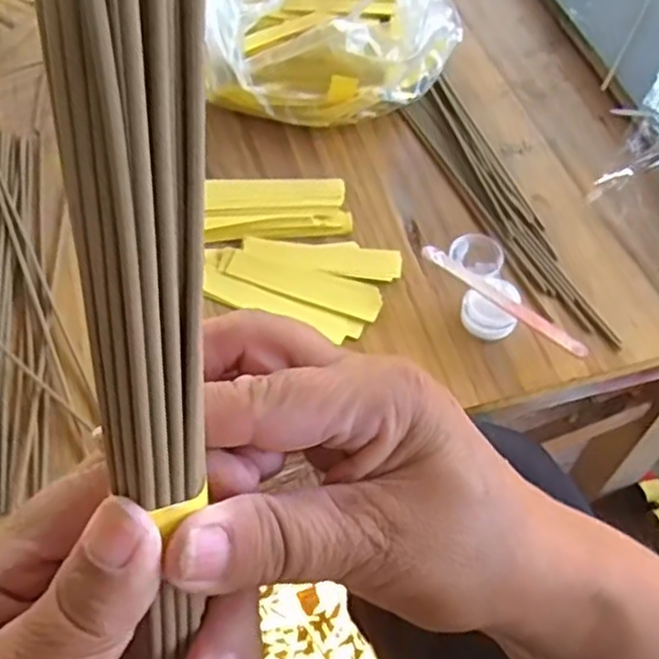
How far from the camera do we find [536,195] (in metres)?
0.556

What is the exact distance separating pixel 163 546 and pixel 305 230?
39.1cm

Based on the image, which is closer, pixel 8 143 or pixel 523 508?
pixel 523 508

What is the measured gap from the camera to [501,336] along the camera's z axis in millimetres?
483

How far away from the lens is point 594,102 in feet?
1.992

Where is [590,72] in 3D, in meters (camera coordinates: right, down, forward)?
(0.222, -0.219, 0.619)

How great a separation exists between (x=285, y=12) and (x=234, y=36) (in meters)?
0.123

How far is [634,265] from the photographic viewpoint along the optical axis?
520 millimetres

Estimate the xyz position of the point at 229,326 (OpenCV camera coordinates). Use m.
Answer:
(-0.028, -0.001, 0.202)

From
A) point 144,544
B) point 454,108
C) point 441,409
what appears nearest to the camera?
point 144,544

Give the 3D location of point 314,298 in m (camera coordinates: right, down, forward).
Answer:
(-0.010, -0.022, 0.505)

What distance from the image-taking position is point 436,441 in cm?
18.9

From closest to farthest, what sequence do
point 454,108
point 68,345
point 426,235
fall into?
point 68,345
point 426,235
point 454,108

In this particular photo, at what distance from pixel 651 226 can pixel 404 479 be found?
1.394ft

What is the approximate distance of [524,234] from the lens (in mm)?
532

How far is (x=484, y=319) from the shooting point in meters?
0.476

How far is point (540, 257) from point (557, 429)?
213 mm

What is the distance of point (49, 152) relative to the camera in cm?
58.1

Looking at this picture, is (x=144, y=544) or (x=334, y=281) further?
(x=334, y=281)

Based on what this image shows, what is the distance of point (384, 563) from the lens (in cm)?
18.1

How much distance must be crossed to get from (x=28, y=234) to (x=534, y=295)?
0.362m

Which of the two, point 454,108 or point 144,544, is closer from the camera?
point 144,544

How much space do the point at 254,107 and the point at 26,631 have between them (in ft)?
1.531
